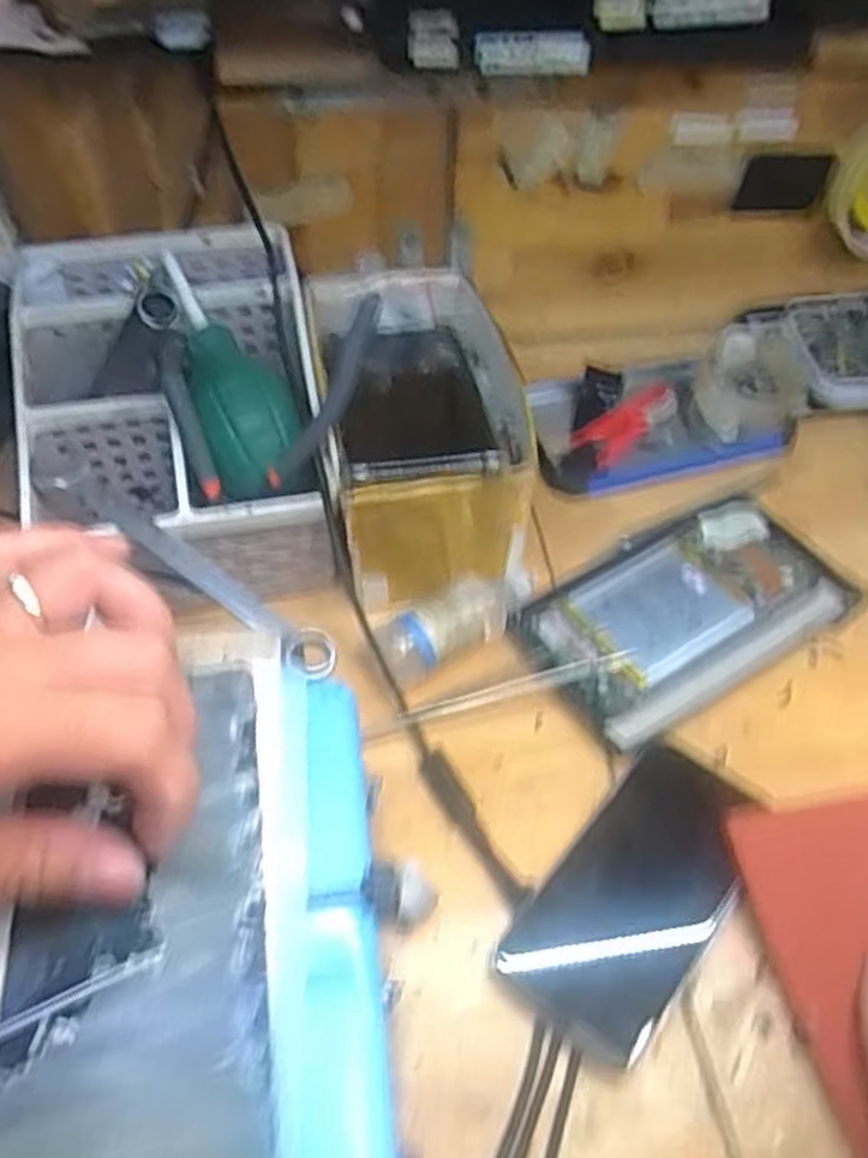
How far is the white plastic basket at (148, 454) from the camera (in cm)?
48.7
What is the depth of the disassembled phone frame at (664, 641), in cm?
47.5
